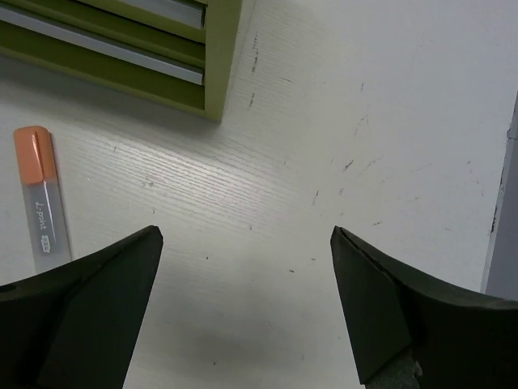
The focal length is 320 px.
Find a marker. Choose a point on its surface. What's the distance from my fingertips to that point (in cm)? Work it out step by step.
Where the fingertips would meet: pixel (245, 234), depth ≈ 14.9 cm
Marker: pixel (33, 142), depth ≈ 23.5 cm
Ahead = object depth - fingertip depth = 23.5 - 14.9 = 8.6 cm
Right of the fingertips ≈ -16.3 cm
Down from the fingertips ≈ -5.9 cm
Total distance = √(ahead² + right² + down²) = √(8.6² + (-16.3)² + (-5.9)²) = 19.4 cm
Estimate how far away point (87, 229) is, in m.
0.251
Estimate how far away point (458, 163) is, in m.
0.316
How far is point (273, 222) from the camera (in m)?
0.278
